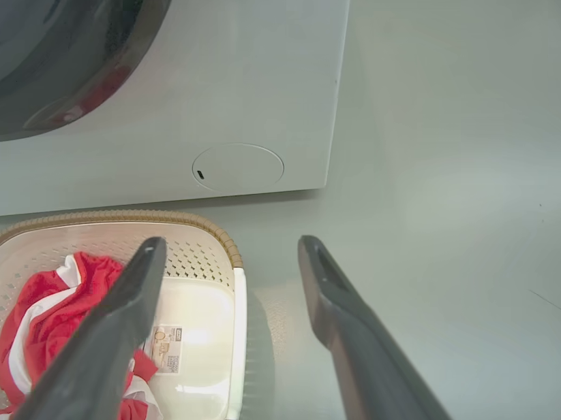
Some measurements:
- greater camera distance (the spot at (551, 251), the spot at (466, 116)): the spot at (466, 116)
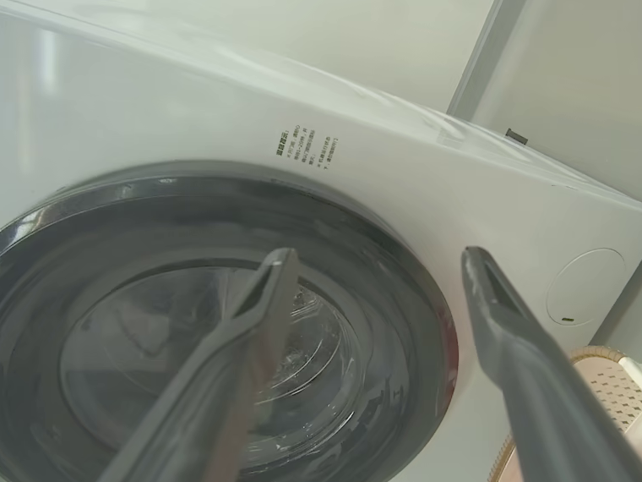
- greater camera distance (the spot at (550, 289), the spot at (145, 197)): the spot at (550, 289)
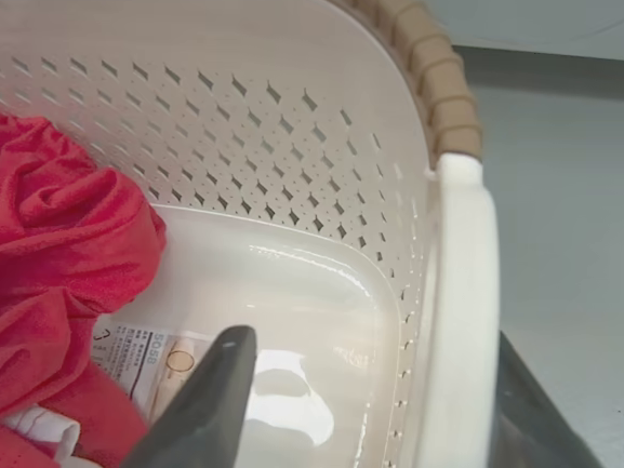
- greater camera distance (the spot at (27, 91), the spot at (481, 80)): the spot at (481, 80)
